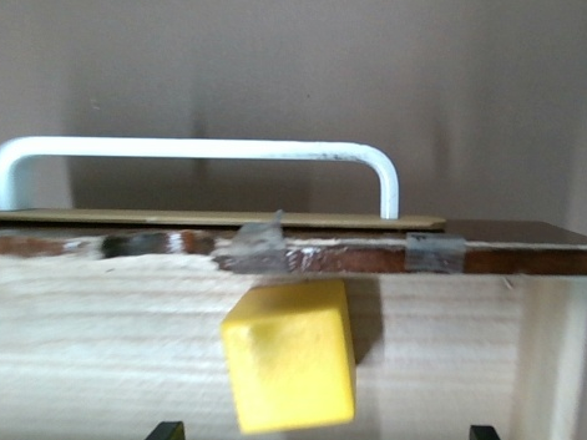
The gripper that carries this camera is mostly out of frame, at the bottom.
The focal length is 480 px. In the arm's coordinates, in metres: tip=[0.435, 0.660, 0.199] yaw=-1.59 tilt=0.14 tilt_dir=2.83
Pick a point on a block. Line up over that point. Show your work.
Block: pixel (291, 355)
Where the gripper would land: (339, 387)
Offset right in the picture ≈ -0.019 m
Offset up in the picture ≈ 0.014 m
Picture right, in the arm's axes = (cos(yaw), sin(yaw)) = (cos(-1.59), sin(-1.59)) = (-0.019, -1.000)
Picture up, in the arm's axes = (-sin(yaw), cos(yaw)) = (1.000, -0.019)
Move = offset right × picture right + offset up × picture up = -0.019 × (-0.019, -1.000) + 0.014 × (1.000, -0.019) = (0.014, 0.019) m
Target = tip + move = (0.435, 0.660) + (0.014, 0.019) = (0.449, 0.679) m
Length of the move = √(0.014² + 0.019²) = 0.024 m
Already lined up (within 0.02 m)? 0.024 ≥ 0.02, so no
